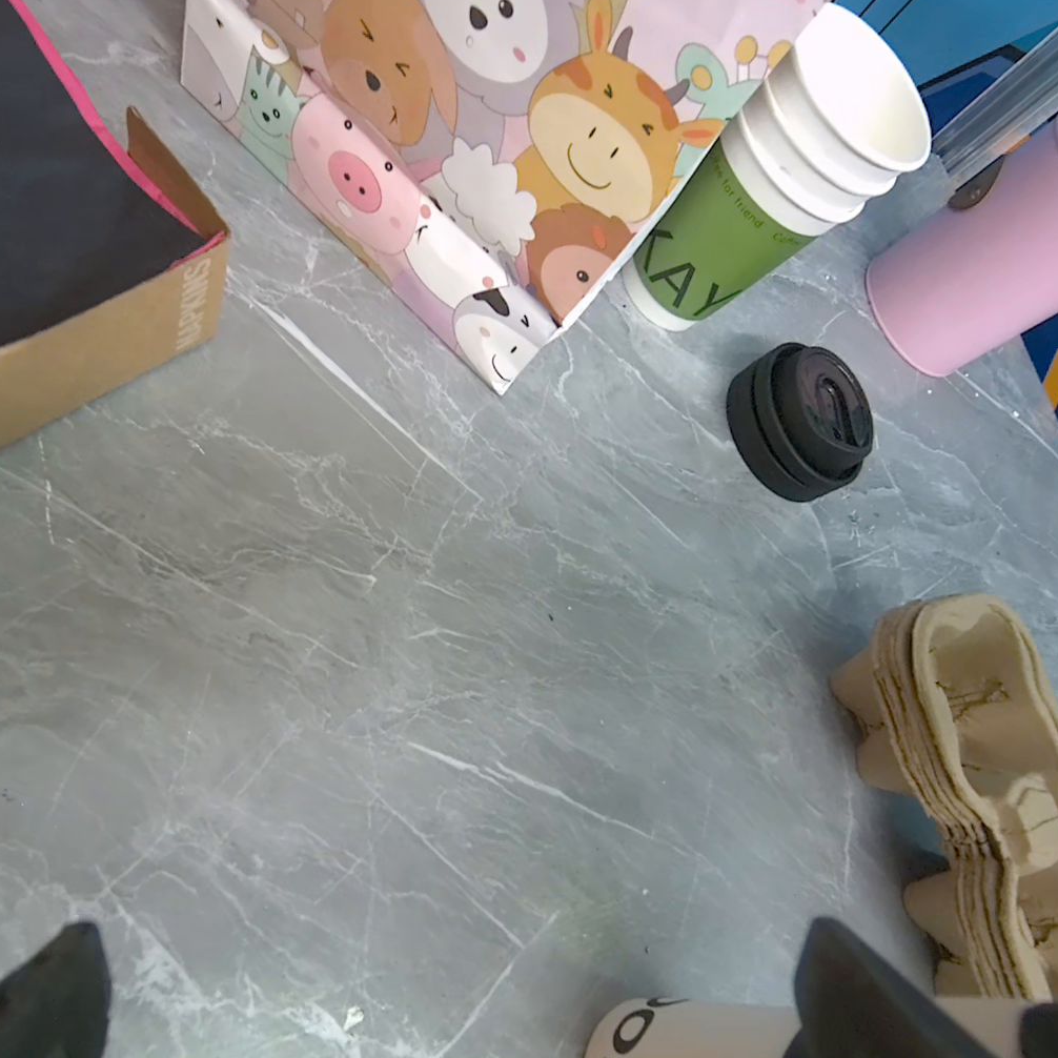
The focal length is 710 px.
Input: Counting pixel columns from the left edge, does the loose black lid come after the middle column?
Output: Yes
Input: Were the loose black lid exchanged with an item placed at the very middle of the picture, in which direction, right or left, would the loose black lid be carried?
Output: Left
